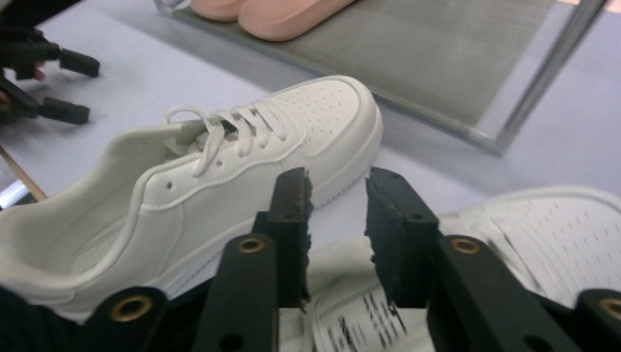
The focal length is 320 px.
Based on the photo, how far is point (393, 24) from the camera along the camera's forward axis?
375mm

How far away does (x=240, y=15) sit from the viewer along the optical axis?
0.384m

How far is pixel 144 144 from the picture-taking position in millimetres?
208

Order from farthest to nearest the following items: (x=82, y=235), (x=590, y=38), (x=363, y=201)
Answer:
(x=590, y=38)
(x=363, y=201)
(x=82, y=235)

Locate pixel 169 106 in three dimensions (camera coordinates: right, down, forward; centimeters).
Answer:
(-15.8, -7.7, 35.5)

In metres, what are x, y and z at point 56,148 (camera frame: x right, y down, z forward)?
(-0.275, -0.029, 0.343)

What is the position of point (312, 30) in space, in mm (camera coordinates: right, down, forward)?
(3, -178, 389)

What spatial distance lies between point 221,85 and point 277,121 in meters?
0.170

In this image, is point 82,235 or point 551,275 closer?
point 551,275

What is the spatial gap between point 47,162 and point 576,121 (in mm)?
515

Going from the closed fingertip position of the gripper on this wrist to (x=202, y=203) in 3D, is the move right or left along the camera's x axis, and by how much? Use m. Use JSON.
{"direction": "left", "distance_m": 0.073}

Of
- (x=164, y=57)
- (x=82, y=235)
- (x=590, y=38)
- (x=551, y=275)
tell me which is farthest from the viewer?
(x=164, y=57)

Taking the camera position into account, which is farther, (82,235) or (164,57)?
(164,57)

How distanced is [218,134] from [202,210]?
0.049m

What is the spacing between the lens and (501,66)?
1.043 ft

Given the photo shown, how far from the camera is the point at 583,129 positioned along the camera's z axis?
0.270 m

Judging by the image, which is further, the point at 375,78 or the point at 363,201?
the point at 375,78

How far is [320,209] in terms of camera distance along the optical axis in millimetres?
263

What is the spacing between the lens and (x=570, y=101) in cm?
28.6

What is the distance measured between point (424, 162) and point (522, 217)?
0.354 feet

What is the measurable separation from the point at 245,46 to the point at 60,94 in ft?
0.781

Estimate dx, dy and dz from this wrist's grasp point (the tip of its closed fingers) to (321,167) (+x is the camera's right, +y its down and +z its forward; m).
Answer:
(-0.001, -0.012, 0.117)

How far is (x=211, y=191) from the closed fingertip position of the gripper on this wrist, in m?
0.103

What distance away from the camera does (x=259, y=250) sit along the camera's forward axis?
0.071m

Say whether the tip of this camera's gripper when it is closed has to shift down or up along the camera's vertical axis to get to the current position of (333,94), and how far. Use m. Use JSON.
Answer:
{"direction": "up", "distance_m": 0.070}

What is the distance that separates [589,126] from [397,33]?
8.19 inches

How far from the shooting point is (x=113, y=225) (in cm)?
21.9
